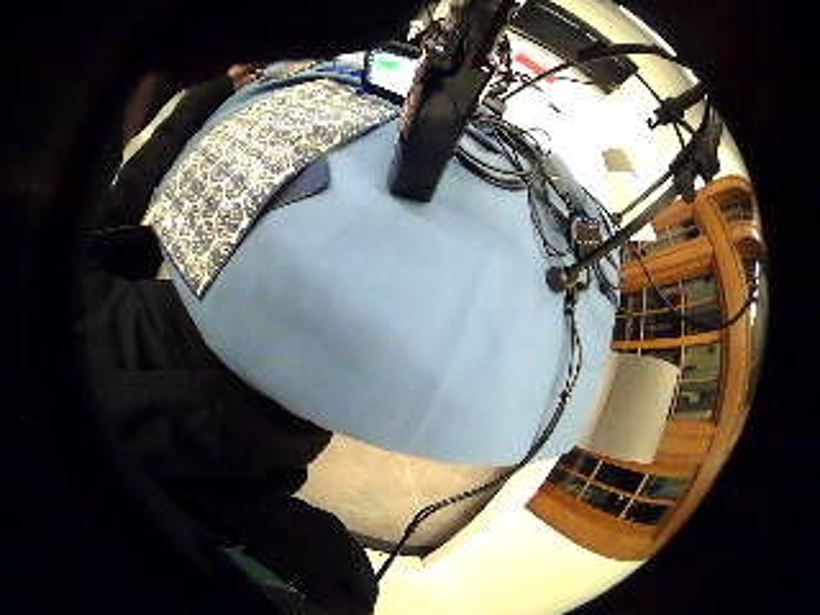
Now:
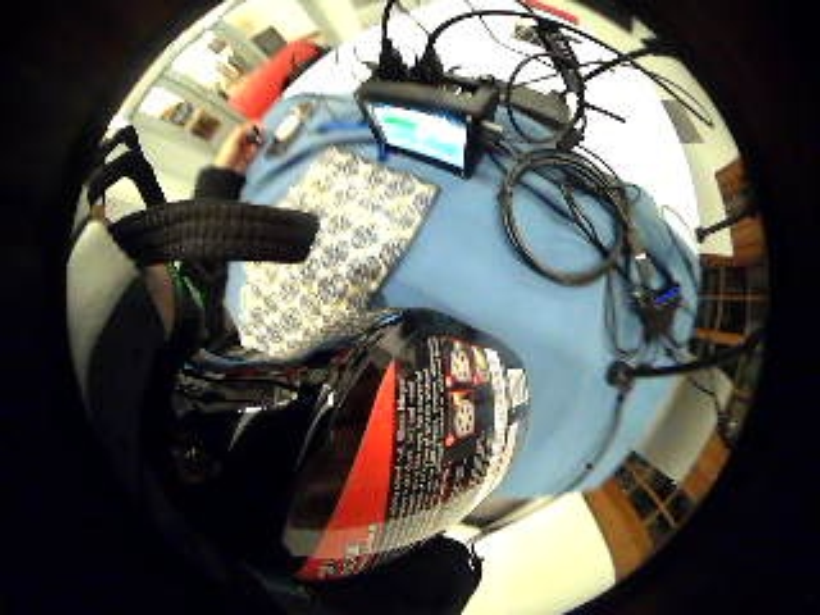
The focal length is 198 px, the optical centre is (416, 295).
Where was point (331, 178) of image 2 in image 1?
[320, 91]
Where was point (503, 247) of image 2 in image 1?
hidden
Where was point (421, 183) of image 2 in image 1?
[388, 105]
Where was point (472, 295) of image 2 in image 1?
hidden
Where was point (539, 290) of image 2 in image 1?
[472, 178]
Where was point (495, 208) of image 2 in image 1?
hidden
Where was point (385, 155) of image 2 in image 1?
[365, 91]
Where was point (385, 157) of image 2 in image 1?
[365, 92]
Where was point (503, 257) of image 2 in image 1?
hidden
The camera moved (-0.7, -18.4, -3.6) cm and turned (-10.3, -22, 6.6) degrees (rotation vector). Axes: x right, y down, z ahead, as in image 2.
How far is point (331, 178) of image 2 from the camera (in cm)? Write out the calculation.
In image 1: (320, 91)
Lens distortion: too large to triangulate
Depth by eye ≈ 21.7 cm
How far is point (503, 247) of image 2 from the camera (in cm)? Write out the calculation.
In image 1: hidden, so can't triangulate
Depth by eye ≈ 19.3 cm
